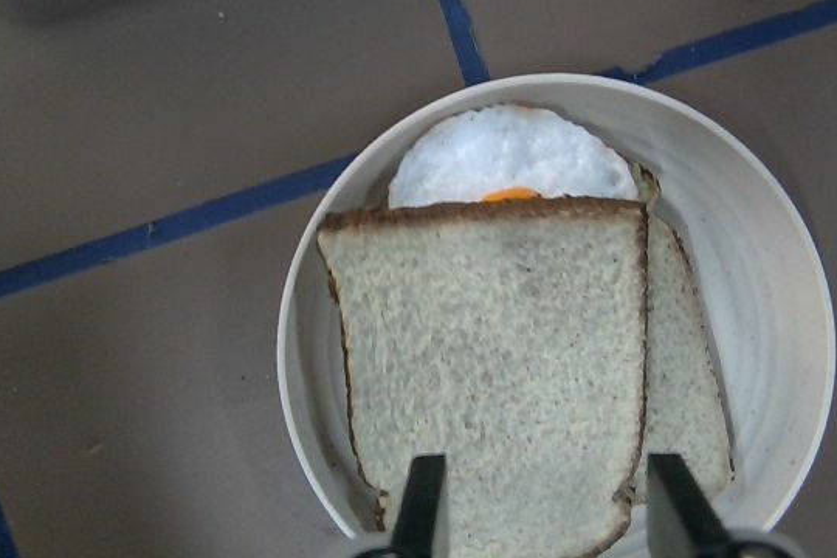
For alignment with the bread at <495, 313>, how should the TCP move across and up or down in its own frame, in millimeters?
Left by 11 millimeters / up by 22 millimeters.

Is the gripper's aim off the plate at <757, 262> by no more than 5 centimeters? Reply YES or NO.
NO.

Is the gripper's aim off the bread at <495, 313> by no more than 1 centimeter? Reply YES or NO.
NO.

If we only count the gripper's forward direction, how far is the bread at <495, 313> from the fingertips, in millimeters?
85 millimeters.

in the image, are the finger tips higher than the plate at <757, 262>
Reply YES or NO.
NO.

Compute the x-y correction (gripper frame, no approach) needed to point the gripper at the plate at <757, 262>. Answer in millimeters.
Right by 87 millimeters / up by 35 millimeters.

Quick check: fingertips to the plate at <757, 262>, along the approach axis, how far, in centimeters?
11.6 centimeters.

